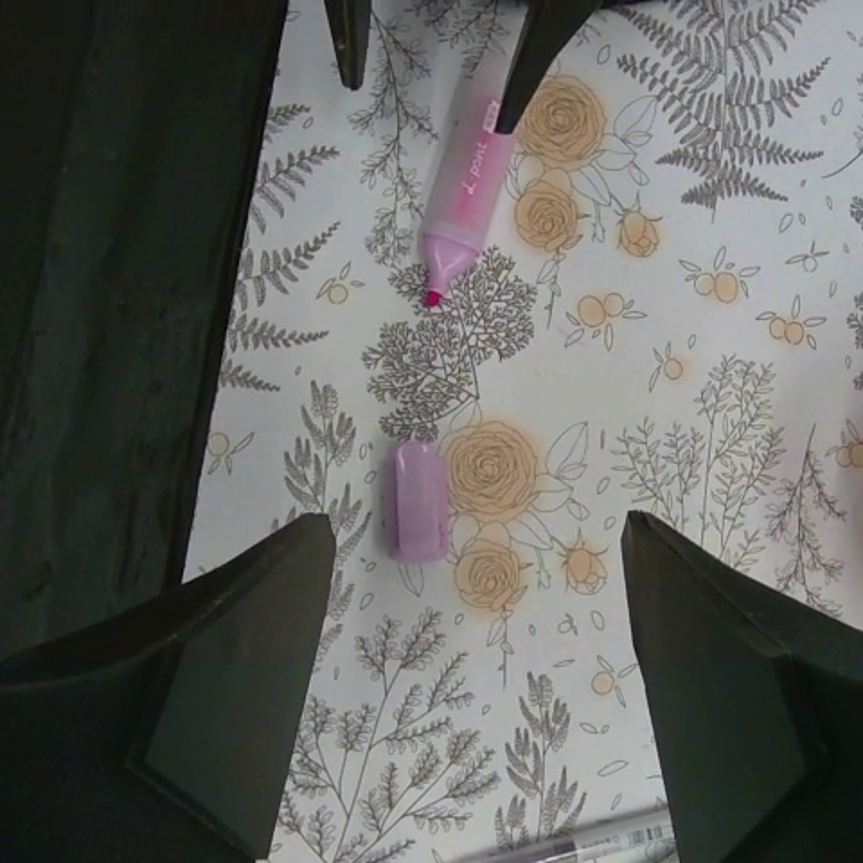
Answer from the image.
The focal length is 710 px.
How far from the tips of my gripper is the pink bottle at column 475, row 162 (cm)? No need to be exact.
=> around 18 cm
left or right for the lilac cap at column 419, row 468
=> left
What's the z-distance of the lilac cap at column 419, row 468 from the camera (cm)? No need to be exact.
=> around 26 cm
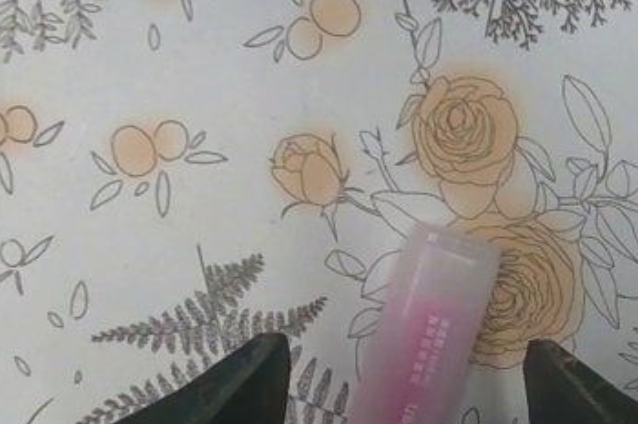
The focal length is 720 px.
What's the z-distance of the pink-capped highlighter from the camera (cm)? No need to be exact.
=> around 17 cm
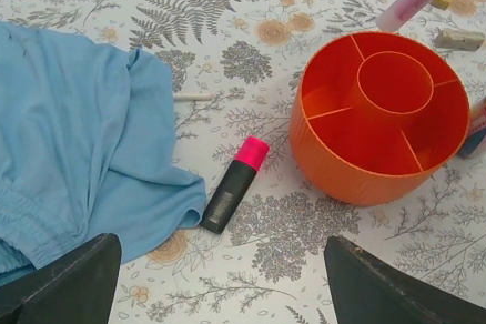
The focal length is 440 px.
What's the z-distance of the orange divided bowl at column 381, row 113 from the camera (cm)? No need to be exact.
=> around 35 cm
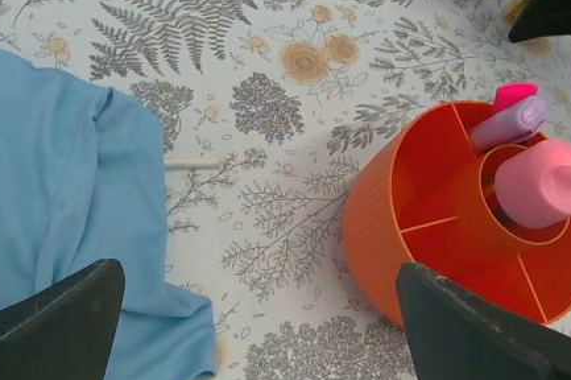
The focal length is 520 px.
What's the z-distance of the blue cloth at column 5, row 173 from the camera (cm)? No need to be exact.
=> around 32 cm
